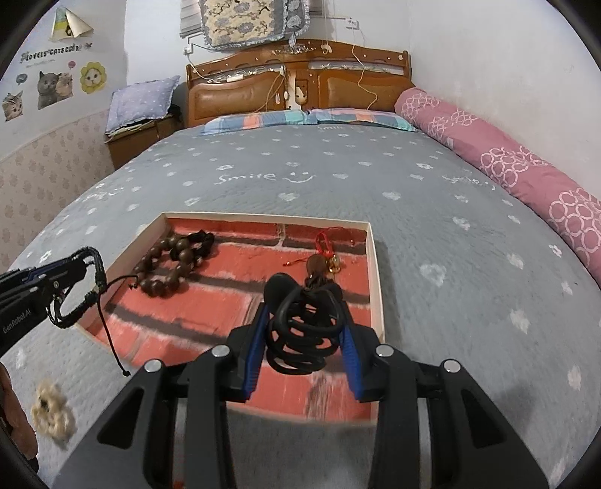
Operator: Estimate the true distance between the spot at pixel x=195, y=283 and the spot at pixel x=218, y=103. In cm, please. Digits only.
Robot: 168.1
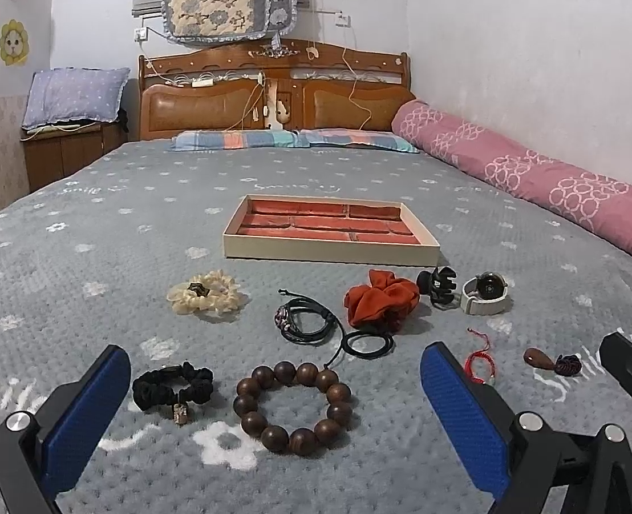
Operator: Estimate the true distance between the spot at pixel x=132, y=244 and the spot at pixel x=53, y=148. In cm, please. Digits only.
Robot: 172.4
